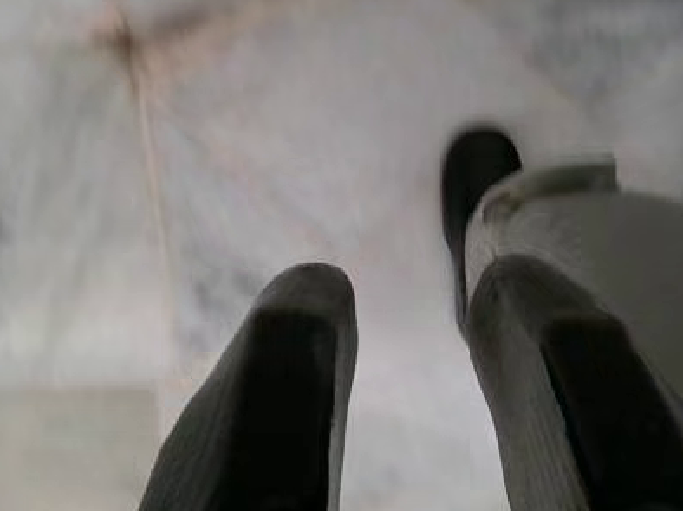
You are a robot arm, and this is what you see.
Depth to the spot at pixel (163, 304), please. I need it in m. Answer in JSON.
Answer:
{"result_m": 0.689}
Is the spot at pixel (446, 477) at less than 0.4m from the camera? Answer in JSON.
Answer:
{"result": false}
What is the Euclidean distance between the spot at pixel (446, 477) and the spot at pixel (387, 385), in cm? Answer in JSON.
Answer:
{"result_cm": 11.1}
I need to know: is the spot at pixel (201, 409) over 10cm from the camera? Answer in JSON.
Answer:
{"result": false}
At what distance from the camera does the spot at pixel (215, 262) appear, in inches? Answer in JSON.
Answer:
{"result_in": 26.6}
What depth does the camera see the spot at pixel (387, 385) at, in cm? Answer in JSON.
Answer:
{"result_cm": 68.2}
